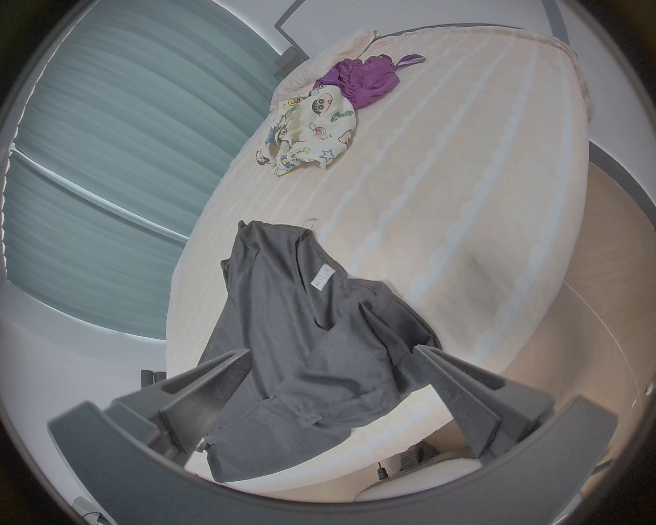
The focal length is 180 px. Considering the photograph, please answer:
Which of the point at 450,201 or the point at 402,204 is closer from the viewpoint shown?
the point at 450,201

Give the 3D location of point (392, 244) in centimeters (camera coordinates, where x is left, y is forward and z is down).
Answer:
(-6.9, 18.3, -2.0)

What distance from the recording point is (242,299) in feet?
1.02

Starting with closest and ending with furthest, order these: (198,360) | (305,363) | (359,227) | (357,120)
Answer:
1. (305,363)
2. (359,227)
3. (357,120)
4. (198,360)

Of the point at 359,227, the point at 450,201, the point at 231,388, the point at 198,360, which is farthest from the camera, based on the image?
the point at 198,360

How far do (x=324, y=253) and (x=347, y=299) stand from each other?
3.01 inches

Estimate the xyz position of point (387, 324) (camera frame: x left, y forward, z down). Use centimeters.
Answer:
(-5.6, 15.7, 5.8)

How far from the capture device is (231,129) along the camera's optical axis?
3.624ft

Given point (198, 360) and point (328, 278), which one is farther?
point (198, 360)

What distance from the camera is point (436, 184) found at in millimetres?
170

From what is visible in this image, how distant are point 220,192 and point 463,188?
1.07 meters

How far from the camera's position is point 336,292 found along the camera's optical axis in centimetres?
20.0

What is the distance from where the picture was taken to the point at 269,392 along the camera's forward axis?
213mm

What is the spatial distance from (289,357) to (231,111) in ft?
5.58

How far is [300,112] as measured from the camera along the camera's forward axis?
304mm

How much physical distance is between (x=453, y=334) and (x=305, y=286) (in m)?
0.17

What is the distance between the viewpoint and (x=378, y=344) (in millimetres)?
152

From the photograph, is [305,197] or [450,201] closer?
[450,201]

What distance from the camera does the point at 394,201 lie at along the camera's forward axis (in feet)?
0.65

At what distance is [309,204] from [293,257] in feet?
0.33

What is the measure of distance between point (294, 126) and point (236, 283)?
0.37 meters

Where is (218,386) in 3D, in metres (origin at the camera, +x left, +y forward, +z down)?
(0.047, 0.060, 0.054)

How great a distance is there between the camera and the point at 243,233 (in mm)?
345
